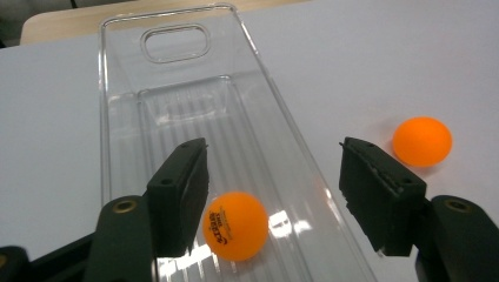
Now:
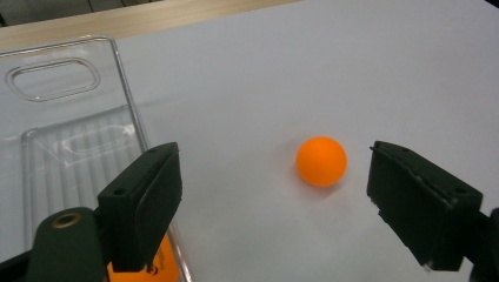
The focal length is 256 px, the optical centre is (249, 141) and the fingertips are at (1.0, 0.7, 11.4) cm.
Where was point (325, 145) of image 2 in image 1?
[428, 125]
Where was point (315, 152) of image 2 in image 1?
[417, 132]
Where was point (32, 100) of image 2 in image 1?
[153, 62]
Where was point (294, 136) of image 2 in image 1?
[394, 115]
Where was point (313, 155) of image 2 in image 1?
[414, 135]
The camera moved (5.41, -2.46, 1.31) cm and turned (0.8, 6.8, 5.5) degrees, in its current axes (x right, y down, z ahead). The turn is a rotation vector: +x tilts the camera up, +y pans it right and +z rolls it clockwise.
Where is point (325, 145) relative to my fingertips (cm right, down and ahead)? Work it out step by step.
Match in image 1: (428, 125)
Lens distortion: small
Without the rotation = (428, 125) rotated by (-0.8, -6.8, -5.5) degrees = (384, 115)
Shift in x = 384 - 325 = 59 px
Pixels from centre = 384 - 249 = 135 px
Depth = (focal length × move right - pixels from centre × move ahead) / shift = (256 × 5.41 - 135 × 1.31) / 59 = (1384.96 - 176.85) / 59 = 1208.11 / 59 = 20.5 cm
Right of the camera = (x - centre x) × depth / focal length = (325 - 249) × 20.5 / 256 = 6.1 cm
Down from the camera = (y - centre y) × depth / focal length = (145 - 141) × 20.5 / 256 = 0.3 cm
From the fingertips = (right, down, depth) - fingertips = (6.1, 0.3, 20.5) - (1.0, 0.7, 11.4) = (5.1, -0.4, 9.1) cm
Is that point where the fingertips would close? no
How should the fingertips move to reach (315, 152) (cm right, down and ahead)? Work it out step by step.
Match in image 1: (417, 132)
Lens distortion: small
Without the rotation = (417, 132) rotated by (-0.8, -6.8, -5.5) degrees = (375, 122)
Shift in x = 375 - 315 = 60 px
Pixels from centre = 375 - 249 = 126 px
Depth = (focal length × move right - pixels from centre × move ahead) / shift = (256 × 5.41 - 126 × 1.31) / 60 = (1384.96 - 165.06) / 60 = 1219.9 / 60 = 20.3 cm
Right of the camera = (x - centre x) × depth / focal length = (315 - 249) × 20.3 / 256 = 5.2 cm
Down from the camera = (y - centre y) × depth / focal length = (152 - 141) × 20.3 / 256 = 0.9 cm
From the fingertips = (right, down, depth) - fingertips = (5.2, 0.9, 20.3) - (1.0, 0.7, 11.4) = (4.2, 0.2, 8.9) cm
Is that point where the fingertips would close? no
